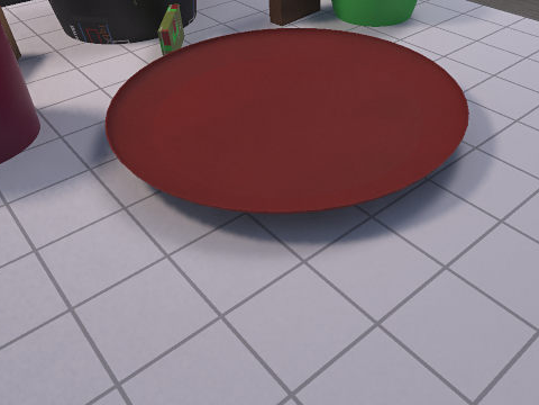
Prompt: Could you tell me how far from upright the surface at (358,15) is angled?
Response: 15 degrees.

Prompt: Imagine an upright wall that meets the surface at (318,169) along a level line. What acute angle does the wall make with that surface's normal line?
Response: 0 degrees.

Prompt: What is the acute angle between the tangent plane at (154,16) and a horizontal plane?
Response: 83 degrees.

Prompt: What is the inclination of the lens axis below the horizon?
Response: 41 degrees.

